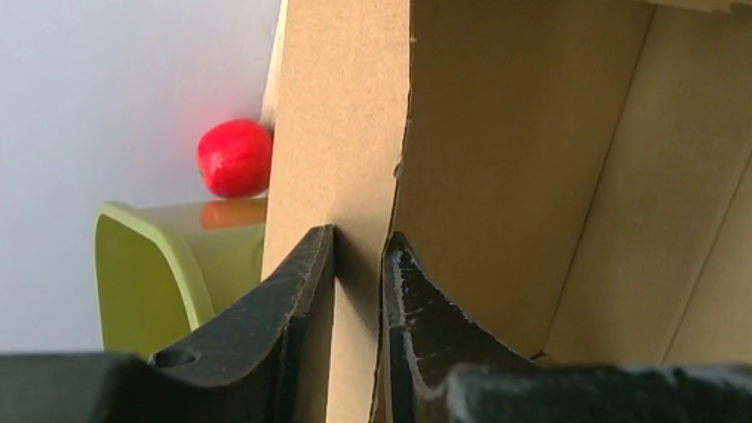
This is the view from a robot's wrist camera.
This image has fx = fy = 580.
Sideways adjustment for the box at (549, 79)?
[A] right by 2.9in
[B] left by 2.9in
[A] right by 2.9in
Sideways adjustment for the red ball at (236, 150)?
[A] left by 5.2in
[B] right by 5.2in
[A] left by 5.2in
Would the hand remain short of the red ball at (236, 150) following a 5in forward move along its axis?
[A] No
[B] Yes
[B] Yes
